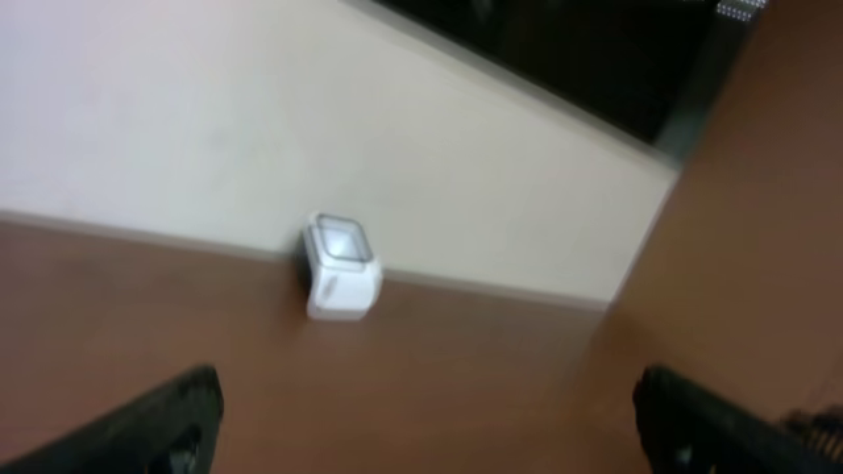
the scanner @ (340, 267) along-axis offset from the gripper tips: 385 mm
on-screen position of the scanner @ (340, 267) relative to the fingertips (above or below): above
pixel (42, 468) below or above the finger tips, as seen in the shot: below
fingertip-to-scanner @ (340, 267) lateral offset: left 102 mm
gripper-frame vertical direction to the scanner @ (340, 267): down
